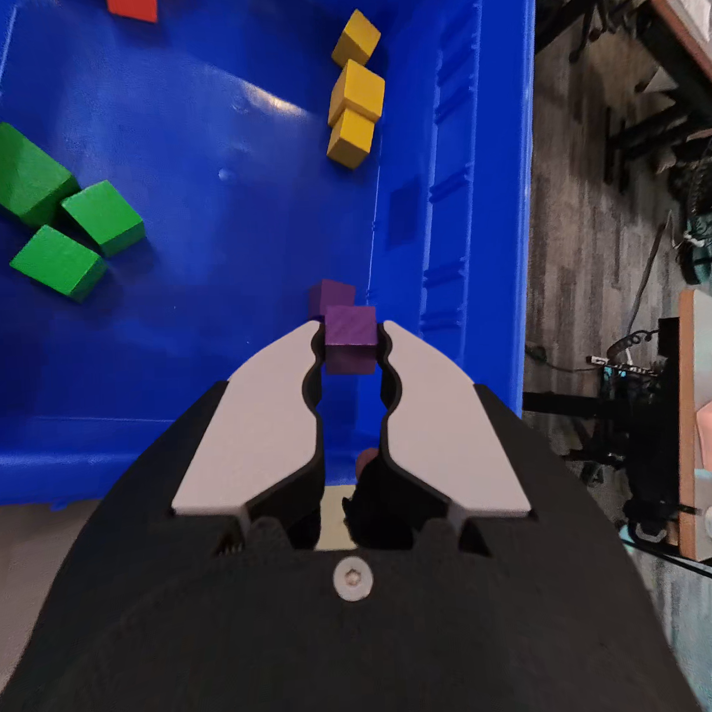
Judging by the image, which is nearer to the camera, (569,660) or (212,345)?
(569,660)

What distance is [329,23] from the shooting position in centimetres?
20.6

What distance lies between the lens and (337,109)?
189 mm

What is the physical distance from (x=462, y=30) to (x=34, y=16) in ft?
0.653

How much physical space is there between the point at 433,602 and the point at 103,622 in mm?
47

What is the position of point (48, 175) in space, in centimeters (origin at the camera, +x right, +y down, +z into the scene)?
(-11.7, -6.9, 12.3)

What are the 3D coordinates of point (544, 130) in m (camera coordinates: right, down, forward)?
(1.116, -1.345, 1.940)

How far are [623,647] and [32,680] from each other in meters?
0.079

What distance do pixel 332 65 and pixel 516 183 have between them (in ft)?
0.519

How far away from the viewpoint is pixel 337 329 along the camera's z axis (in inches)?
4.93

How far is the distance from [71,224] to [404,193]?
165 millimetres

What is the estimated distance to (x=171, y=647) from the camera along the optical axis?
4.3 centimetres

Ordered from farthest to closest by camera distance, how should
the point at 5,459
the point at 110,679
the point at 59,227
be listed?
the point at 59,227 → the point at 5,459 → the point at 110,679

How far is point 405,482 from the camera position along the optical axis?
70 millimetres

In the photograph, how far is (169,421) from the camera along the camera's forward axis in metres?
0.161

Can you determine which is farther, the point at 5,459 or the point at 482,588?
the point at 5,459

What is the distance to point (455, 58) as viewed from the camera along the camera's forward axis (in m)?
0.169

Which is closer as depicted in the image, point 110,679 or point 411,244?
point 110,679

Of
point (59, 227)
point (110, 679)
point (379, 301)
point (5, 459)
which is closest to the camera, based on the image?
point (110, 679)

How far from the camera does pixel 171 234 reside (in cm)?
16.4

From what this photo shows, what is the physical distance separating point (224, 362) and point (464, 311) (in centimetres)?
12.2

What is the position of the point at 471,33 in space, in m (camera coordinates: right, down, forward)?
(0.058, -0.162, 0.162)

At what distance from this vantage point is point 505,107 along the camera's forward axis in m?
0.142
